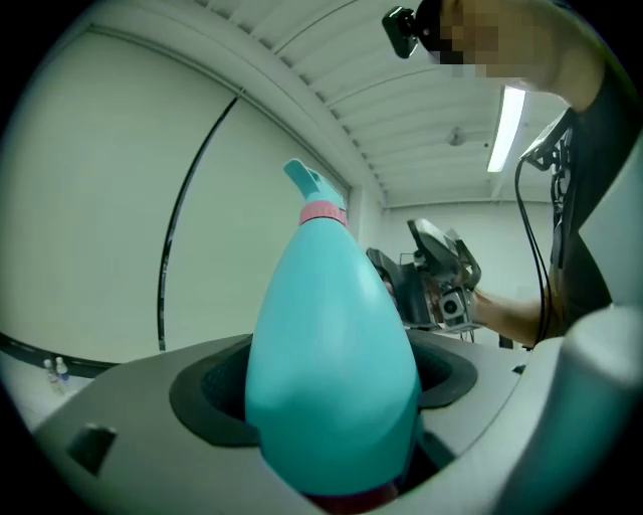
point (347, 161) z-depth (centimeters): 174.9
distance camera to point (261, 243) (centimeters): 113.7
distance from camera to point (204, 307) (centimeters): 79.4
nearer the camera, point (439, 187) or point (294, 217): point (294, 217)
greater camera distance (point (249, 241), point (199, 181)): point (249, 241)
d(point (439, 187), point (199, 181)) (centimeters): 319.2
